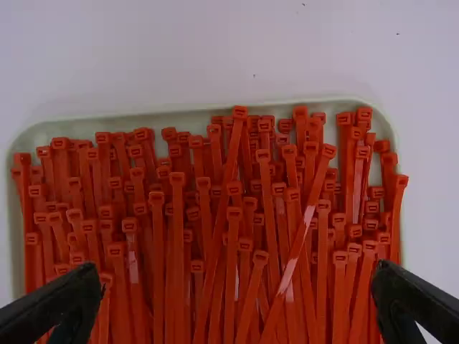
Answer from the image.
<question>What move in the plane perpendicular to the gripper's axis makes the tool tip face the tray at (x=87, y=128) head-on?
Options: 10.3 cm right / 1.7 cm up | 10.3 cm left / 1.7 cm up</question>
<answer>10.3 cm left / 1.7 cm up</answer>
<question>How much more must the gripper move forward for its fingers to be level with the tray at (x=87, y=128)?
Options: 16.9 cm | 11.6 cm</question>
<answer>11.6 cm</answer>
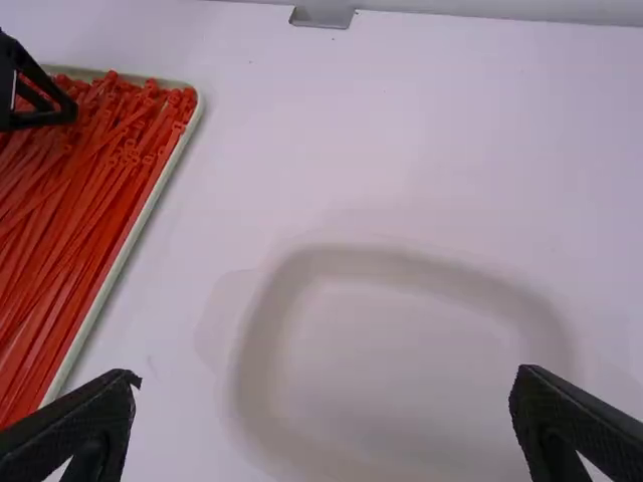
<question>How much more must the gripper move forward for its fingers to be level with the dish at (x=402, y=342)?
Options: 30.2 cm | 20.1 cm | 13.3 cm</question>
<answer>13.3 cm</answer>
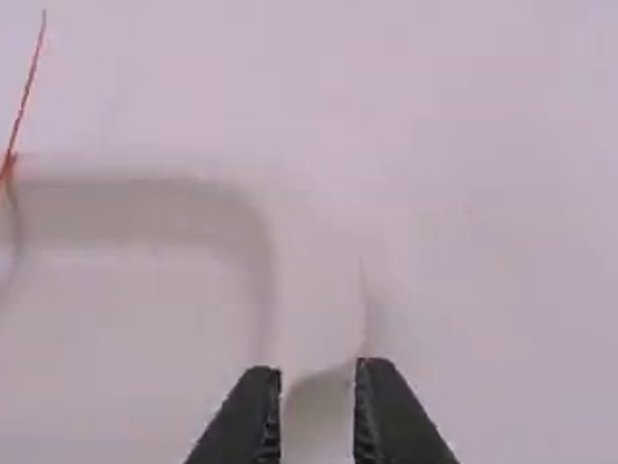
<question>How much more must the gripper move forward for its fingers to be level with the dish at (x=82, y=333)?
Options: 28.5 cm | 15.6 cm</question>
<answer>15.6 cm</answer>
